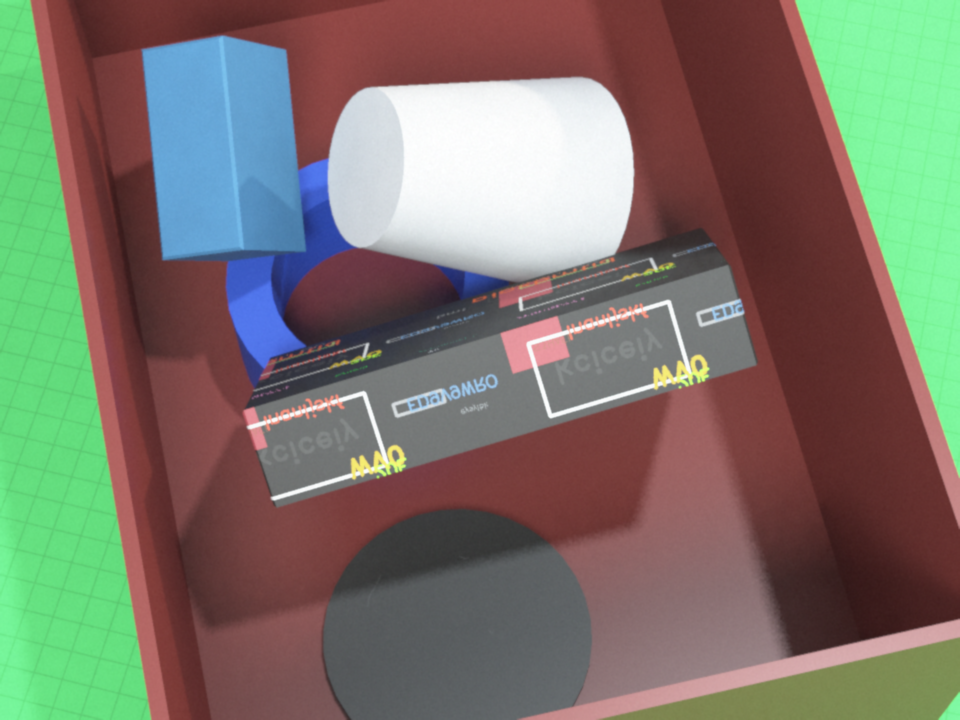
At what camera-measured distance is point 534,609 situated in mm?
816

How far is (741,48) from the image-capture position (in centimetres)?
80.6

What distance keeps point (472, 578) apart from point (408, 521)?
0.113 ft

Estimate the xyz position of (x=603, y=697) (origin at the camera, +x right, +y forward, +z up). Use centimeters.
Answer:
(4.7, 80.6, -12.9)

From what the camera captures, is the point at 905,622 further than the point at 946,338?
No

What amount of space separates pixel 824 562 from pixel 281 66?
286 mm

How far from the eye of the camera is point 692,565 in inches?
32.58

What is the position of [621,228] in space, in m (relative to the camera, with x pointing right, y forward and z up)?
(0.052, 0.775, 0.048)

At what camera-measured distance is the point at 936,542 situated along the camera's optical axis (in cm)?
68.5

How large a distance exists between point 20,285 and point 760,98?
0.317 meters

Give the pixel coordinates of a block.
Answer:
[223, 150]

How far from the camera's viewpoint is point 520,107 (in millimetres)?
764

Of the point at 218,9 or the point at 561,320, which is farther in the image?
the point at 218,9

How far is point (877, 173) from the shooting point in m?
0.902

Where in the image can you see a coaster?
(457, 623)

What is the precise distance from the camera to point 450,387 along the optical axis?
0.702 m

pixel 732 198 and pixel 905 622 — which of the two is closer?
pixel 905 622

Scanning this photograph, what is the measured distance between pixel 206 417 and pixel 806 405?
24.0 cm

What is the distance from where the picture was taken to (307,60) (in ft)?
3.028
